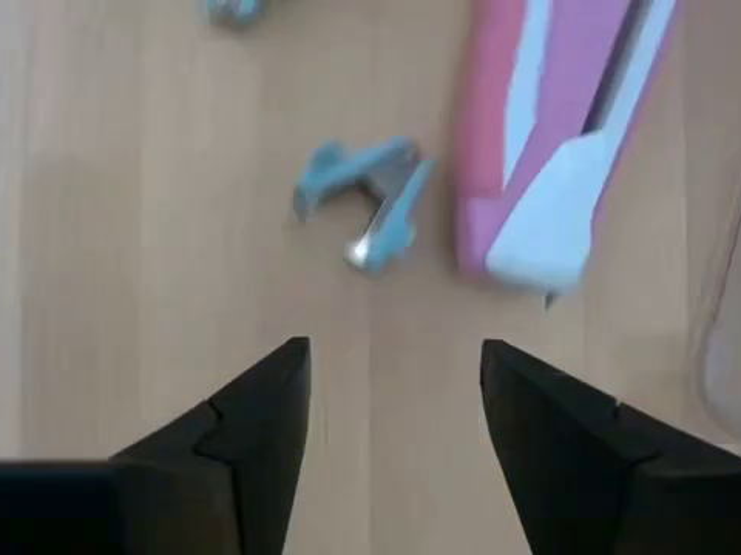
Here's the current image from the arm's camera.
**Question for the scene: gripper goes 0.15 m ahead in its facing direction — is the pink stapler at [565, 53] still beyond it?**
no

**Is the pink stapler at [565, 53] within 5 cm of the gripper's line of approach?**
no

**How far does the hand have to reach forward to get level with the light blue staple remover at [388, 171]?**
0.107 m

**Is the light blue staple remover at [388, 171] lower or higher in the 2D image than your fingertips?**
higher

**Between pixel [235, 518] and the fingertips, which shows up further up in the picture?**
the fingertips

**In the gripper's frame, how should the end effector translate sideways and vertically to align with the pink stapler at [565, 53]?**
right: 0.068 m and up: 0.068 m

